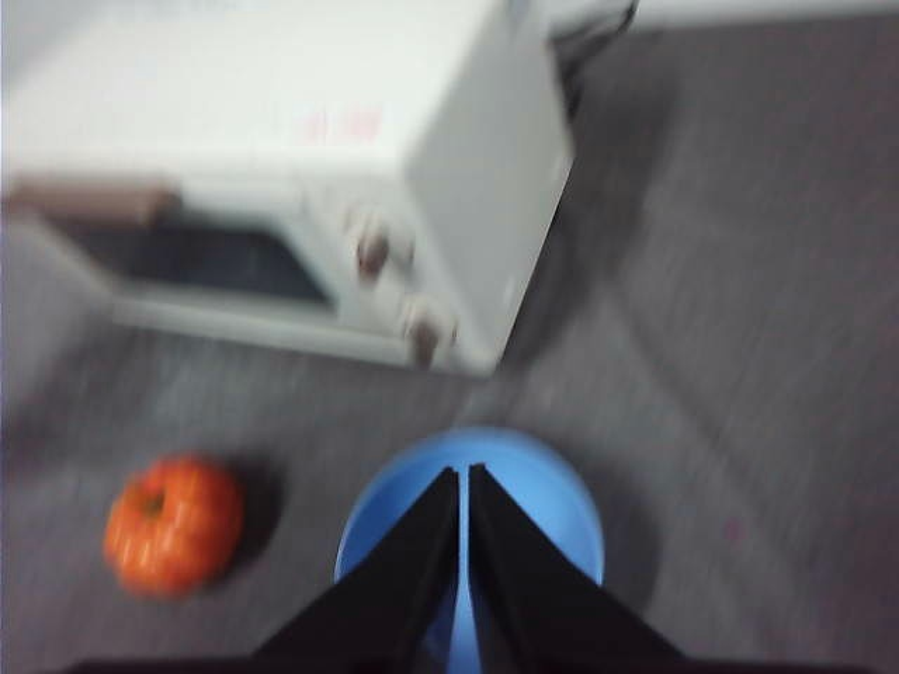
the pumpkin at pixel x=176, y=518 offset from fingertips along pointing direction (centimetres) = 20.1
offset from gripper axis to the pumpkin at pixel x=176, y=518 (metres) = 0.165 to the left / 0.160 down
